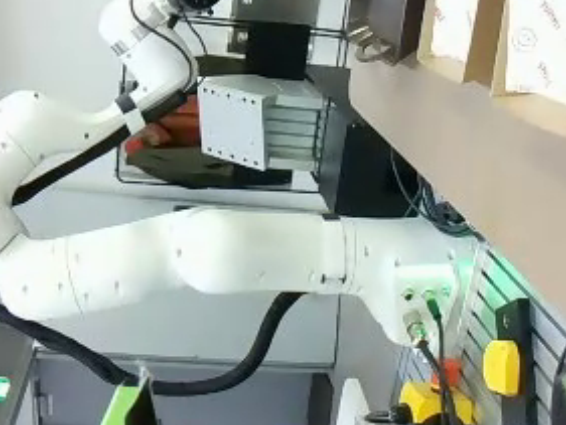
What's the depth of the spot at pixel [353, 202] in this frame? -> 179.2 centimeters
hey which is further back, the spot at pixel [272, 105] or the spot at pixel [432, 144] -> the spot at pixel [272, 105]
Compute the depth of the spot at pixel [484, 39] in camera coordinates. -> 57.4 centimeters
distance from camera to the spot at pixel [407, 256]? -> 98.8 centimeters
